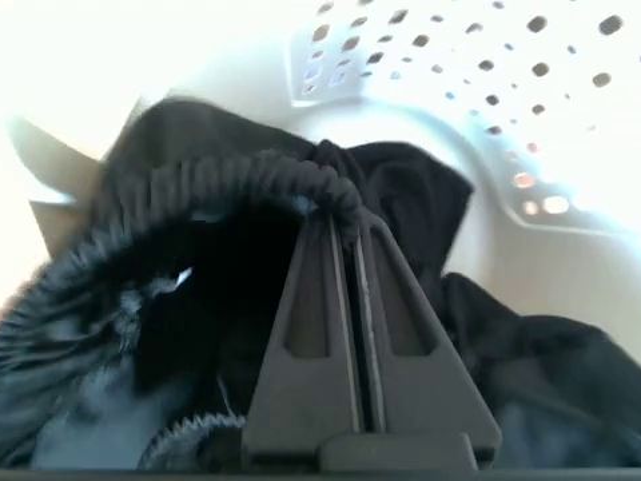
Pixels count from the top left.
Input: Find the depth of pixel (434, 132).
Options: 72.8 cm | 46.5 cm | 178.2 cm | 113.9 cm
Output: 46.5 cm
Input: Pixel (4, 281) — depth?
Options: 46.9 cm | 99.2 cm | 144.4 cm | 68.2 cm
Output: 46.9 cm
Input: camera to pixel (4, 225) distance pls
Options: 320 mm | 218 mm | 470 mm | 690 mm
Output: 470 mm
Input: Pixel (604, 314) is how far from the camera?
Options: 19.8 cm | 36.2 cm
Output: 36.2 cm
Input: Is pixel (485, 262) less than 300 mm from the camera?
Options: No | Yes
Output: No
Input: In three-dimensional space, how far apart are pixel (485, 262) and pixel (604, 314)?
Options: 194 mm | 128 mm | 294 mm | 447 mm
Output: 128 mm
